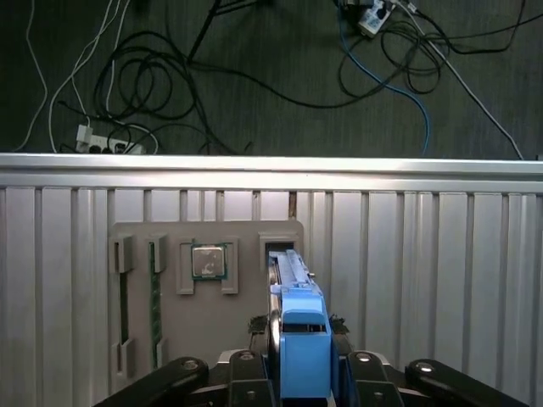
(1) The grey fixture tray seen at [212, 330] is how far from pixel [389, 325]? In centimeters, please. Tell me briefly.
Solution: About 19.7 cm apart.
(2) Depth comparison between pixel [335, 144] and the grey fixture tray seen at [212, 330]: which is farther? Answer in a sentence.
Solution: I think pixel [335, 144].
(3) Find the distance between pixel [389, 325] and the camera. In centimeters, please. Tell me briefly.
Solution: Approximately 37.3 cm.
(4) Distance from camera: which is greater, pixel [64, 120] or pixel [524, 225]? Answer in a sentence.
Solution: Pixel [64, 120] lies farther out.
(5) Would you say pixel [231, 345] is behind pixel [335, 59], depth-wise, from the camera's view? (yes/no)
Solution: No
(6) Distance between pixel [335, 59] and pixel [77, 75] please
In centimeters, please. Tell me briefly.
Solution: approx 91.1 cm
